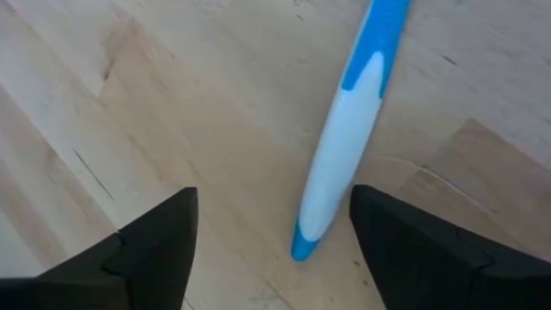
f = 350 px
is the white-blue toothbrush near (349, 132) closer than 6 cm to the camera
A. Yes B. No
B
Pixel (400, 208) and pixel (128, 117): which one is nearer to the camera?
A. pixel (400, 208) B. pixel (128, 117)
A
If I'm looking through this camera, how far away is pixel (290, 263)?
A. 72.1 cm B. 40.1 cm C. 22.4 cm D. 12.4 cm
D
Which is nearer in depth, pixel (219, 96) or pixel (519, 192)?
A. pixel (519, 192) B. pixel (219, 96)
A
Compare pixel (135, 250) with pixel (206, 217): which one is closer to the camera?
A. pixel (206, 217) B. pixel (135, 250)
B
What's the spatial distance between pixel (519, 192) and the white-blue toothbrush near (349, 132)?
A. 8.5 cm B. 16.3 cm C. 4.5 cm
C
